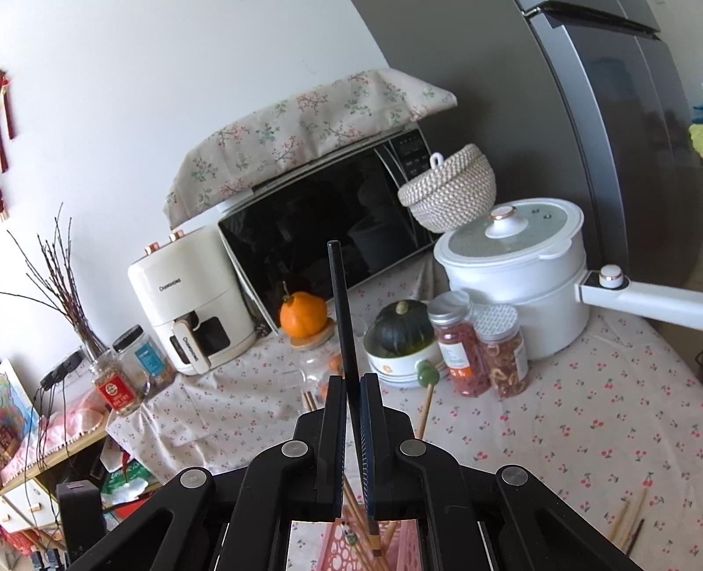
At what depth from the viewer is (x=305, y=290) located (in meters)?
0.643

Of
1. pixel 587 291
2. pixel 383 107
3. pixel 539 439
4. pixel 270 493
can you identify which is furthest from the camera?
pixel 383 107

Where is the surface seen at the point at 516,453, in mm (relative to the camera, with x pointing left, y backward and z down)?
(-196, -320, 189)

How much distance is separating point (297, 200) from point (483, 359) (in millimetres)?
427

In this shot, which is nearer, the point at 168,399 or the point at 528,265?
the point at 528,265

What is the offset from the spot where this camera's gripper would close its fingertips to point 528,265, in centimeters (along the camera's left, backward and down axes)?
(-21.0, -22.1, -7.2)

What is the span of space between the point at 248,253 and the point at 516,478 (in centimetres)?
58.8

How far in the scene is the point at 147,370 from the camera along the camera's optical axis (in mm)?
643

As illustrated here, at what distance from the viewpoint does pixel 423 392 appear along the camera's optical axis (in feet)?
1.607

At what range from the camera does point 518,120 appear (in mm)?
557

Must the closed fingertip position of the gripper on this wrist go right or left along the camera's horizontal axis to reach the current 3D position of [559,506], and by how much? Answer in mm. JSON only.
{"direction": "right", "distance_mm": 46}

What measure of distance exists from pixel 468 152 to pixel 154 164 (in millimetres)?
820

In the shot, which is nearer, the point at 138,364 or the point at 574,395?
the point at 574,395

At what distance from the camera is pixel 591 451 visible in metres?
0.261

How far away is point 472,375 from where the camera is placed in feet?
1.368

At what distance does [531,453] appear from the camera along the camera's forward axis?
1.011 feet

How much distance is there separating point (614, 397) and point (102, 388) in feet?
3.220

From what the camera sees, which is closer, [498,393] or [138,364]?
[498,393]

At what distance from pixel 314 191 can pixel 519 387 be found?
48.8 centimetres

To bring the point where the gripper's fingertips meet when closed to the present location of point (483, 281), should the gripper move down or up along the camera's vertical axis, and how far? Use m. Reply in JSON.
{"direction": "up", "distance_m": 0.054}

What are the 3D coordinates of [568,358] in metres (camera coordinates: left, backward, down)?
(-0.318, -0.397, 0.093)

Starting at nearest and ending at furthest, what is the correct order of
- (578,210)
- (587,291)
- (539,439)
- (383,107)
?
(539,439) < (587,291) < (578,210) < (383,107)

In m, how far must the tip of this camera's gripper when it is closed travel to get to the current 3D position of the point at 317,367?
0.428

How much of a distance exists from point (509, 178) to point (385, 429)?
0.780 metres

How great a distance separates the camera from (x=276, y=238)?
0.597 metres

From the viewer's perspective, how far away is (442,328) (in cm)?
39.9

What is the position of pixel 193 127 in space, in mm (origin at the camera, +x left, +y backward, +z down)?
(455, -758, -481)
